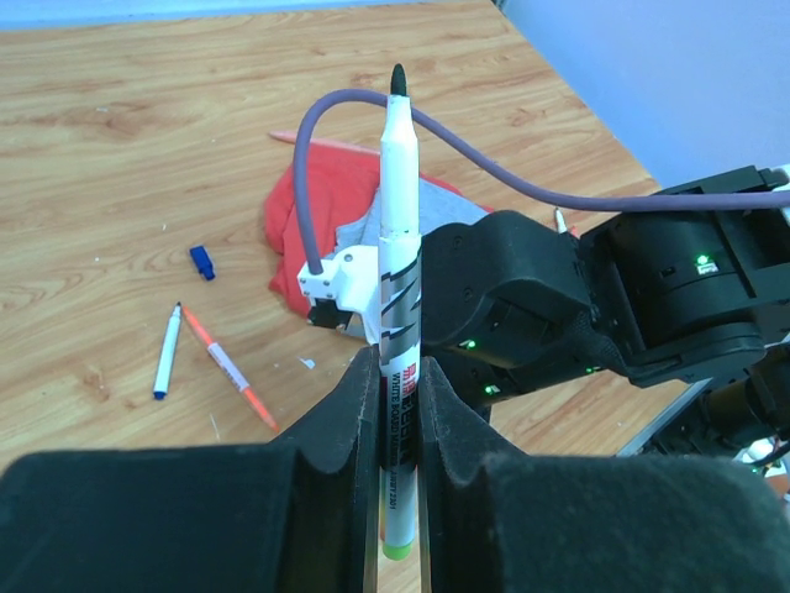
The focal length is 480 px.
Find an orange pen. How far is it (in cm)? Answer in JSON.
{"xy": [215, 349], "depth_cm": 40.7}
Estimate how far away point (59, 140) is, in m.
0.466
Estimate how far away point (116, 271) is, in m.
0.421
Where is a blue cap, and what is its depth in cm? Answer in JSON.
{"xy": [199, 253], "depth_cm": 44.1}
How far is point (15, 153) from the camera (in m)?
0.446
